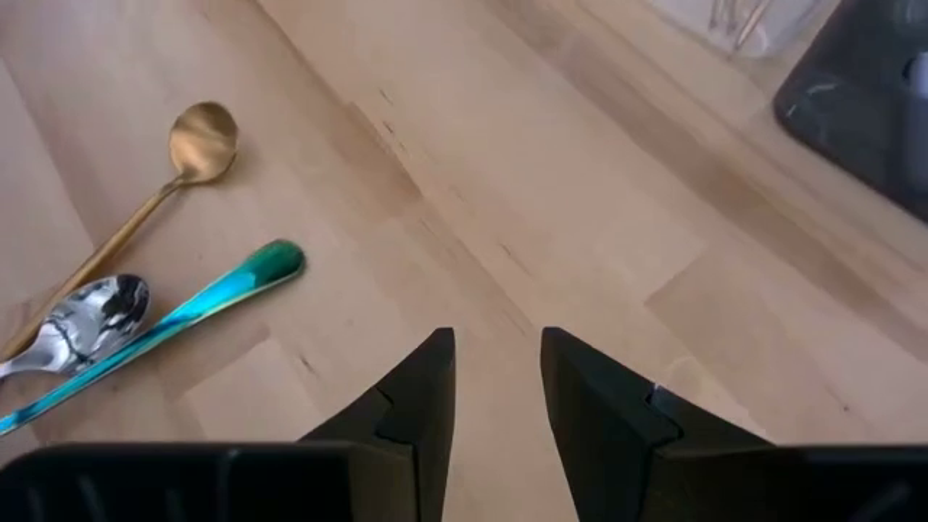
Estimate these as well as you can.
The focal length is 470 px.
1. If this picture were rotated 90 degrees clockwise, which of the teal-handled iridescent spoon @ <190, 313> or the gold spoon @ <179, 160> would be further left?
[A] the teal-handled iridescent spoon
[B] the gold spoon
A
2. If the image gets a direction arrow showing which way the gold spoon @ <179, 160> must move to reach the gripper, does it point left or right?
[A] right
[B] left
A
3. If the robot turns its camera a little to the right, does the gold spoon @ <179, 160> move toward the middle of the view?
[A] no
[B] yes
A
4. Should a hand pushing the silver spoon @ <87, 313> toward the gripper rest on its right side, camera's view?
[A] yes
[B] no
B
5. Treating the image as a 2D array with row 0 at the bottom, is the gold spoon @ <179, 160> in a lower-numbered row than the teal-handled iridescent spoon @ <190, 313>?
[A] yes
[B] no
B
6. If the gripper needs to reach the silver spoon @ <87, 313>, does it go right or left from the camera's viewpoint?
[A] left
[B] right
A
